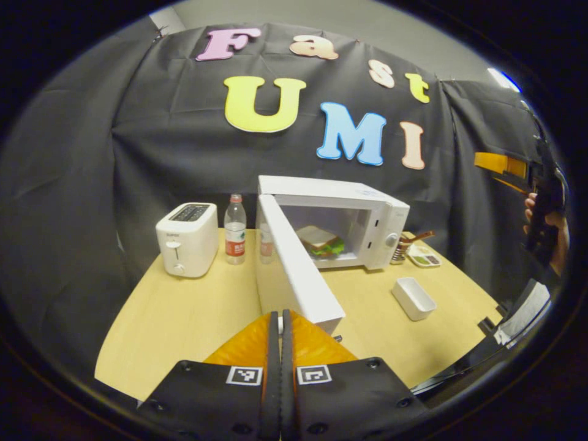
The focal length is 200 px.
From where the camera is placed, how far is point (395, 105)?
0.788 meters

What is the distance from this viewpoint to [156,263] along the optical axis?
0.515 meters

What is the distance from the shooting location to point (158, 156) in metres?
0.615

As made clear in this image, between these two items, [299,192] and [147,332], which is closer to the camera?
[147,332]

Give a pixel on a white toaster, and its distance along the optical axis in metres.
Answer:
[188,239], 0.437 metres

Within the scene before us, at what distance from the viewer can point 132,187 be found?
2.022 ft

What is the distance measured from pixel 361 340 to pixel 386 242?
1.135 feet

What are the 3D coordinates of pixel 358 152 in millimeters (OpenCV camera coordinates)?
(320, -377, 869)

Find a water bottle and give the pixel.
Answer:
(234,229)

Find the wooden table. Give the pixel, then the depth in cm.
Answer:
(179,318), 33.9 cm

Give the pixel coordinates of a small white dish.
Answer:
[414, 298]

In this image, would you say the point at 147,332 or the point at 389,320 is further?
the point at 389,320

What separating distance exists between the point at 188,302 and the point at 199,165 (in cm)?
58.1

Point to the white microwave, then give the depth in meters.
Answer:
(369, 214), 0.564 meters

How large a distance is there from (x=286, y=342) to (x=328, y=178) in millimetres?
870

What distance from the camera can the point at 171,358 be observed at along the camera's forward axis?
0.230m

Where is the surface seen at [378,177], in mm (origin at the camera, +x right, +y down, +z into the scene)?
(447, -256, 938)

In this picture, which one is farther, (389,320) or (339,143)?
(339,143)

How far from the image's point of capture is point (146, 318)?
0.301 meters

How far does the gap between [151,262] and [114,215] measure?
33.2 centimetres

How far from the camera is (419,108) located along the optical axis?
2.669 ft

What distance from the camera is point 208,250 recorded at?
0.539 m

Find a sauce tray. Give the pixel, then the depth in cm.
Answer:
(424, 257), 73.2 cm
